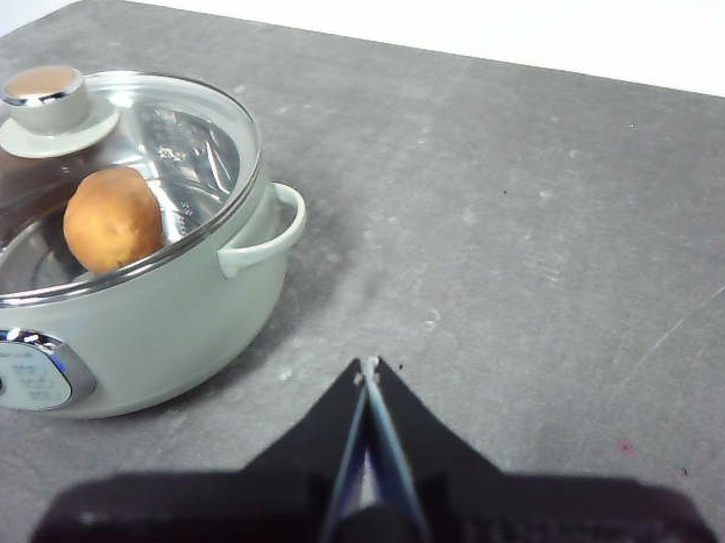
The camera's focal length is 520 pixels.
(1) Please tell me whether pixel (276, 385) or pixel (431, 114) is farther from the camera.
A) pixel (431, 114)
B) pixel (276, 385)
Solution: A
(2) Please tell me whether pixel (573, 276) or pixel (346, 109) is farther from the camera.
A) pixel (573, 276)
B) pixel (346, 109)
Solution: B
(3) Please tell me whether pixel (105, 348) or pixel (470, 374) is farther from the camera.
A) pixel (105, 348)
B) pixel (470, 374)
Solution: B
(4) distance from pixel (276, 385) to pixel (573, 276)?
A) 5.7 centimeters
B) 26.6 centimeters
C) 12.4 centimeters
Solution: B
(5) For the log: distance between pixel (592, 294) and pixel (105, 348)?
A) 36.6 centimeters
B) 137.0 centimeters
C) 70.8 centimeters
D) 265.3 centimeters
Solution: A
